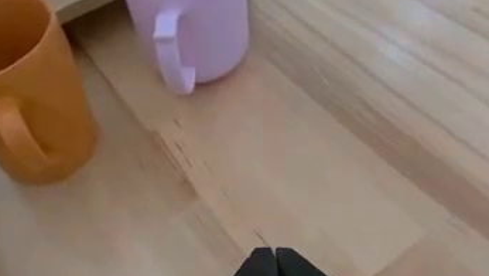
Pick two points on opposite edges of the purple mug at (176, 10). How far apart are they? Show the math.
Actual size ≈ 8.2 cm
Edges: (130, 14), (248, 5)
Size in pixels = √((248 − 130)² + (14 − 5)²) = 118 px
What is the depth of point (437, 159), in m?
0.295
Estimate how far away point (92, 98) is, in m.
0.363
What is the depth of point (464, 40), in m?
0.359
